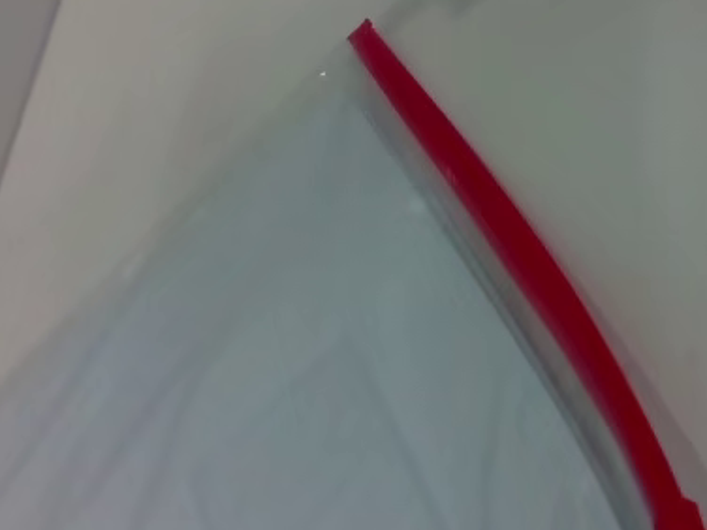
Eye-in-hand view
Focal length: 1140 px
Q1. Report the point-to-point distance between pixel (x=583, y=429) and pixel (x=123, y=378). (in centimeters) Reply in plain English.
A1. Somewhere around 19cm.

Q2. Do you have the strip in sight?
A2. yes

